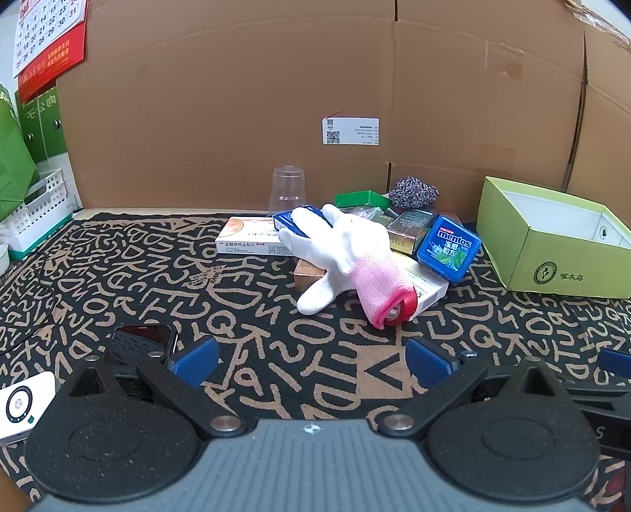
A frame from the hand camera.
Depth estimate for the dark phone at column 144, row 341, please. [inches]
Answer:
~9.0 in
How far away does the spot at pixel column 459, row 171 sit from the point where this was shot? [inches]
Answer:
~15.1 in
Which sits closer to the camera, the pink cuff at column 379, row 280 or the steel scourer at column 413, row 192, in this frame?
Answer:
the pink cuff
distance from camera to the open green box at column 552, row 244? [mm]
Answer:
~239 mm
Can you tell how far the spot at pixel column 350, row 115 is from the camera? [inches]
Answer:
~14.3 in
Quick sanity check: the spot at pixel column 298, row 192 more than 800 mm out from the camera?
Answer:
nope
